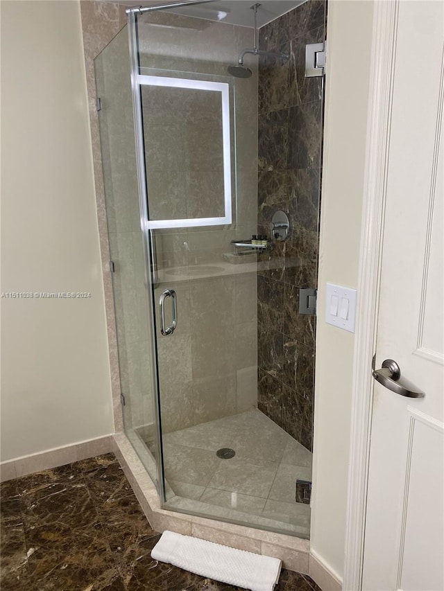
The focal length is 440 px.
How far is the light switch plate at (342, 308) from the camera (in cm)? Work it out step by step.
Edge pixels: (341, 285), (339, 328)
Physical size ~ 13.4 cm
Apparent size = sqrt((341 - 339)**2 + (328 - 285)**2) = 43 px
Distance from the camera = focal length * physical size / apparent size = 440 * 13.4 / 43 = 137.1 cm
